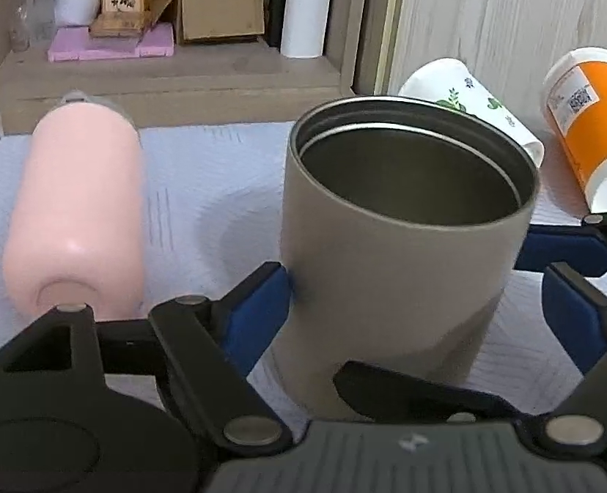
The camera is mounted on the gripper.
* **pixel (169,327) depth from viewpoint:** 3.8 inches.
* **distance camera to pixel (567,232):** 6.9 inches.
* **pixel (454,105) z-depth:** 12.0 inches.
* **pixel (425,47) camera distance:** 24.2 inches.
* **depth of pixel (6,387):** 2.8 inches.
